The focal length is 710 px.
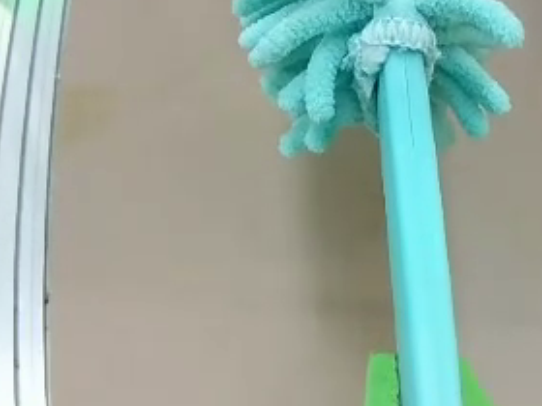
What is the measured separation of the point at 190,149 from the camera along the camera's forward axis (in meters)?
0.454

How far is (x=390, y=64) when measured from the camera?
15.2 cm

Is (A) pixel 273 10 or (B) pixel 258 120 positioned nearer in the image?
(A) pixel 273 10

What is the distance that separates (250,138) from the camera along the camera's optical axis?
446mm

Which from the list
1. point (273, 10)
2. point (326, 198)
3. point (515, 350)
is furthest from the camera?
point (326, 198)

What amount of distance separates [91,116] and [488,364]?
0.310 metres

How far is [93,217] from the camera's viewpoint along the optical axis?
0.457 m

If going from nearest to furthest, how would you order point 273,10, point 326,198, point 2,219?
point 273,10, point 326,198, point 2,219

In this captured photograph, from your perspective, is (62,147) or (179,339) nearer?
(179,339)

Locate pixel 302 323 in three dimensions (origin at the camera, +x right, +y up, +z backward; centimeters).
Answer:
(1.7, -6.8, -39.4)

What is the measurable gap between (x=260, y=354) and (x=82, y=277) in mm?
130

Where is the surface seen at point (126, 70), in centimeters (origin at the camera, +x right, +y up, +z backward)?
(-10.4, 9.3, -49.2)

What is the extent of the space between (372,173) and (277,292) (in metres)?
0.090

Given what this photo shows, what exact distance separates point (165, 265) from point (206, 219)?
38mm

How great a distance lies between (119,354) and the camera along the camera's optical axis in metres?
0.418

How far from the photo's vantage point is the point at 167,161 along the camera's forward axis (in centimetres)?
45.6

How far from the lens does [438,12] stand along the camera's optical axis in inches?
6.11

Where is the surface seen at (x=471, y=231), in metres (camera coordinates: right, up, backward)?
(0.112, -0.016, -0.386)

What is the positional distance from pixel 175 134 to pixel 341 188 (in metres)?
0.120

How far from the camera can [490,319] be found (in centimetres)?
36.6

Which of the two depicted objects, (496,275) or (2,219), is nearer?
(496,275)

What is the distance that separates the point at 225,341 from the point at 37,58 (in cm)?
42.6

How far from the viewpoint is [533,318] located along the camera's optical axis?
0.360 m
